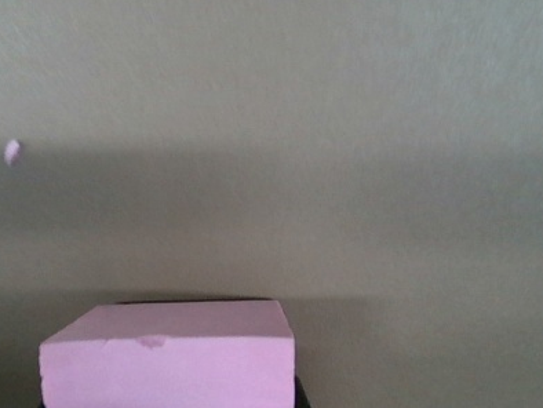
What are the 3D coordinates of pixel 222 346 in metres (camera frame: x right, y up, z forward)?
(-0.012, -0.033, 0.124)

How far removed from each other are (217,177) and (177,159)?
0.015 metres

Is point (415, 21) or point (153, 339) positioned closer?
point (153, 339)

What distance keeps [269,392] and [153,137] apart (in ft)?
0.298

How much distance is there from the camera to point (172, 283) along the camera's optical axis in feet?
0.600

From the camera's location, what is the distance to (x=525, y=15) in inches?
6.56

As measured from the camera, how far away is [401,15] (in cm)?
16.7

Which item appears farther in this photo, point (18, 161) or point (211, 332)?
point (18, 161)

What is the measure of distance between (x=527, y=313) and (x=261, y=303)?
87 mm

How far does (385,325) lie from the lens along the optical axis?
7.26 inches

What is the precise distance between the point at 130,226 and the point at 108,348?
63 millimetres

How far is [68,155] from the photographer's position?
0.175m

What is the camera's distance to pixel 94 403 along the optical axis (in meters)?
0.123

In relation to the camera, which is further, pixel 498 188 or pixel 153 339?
pixel 498 188

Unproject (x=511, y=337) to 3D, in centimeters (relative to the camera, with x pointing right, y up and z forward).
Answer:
(7.9, -4.4, 18.4)

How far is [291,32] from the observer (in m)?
0.168

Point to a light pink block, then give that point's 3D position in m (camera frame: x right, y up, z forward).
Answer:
[171, 374], at (-0.024, -0.040, 0.124)

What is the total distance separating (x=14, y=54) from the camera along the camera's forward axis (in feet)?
0.557
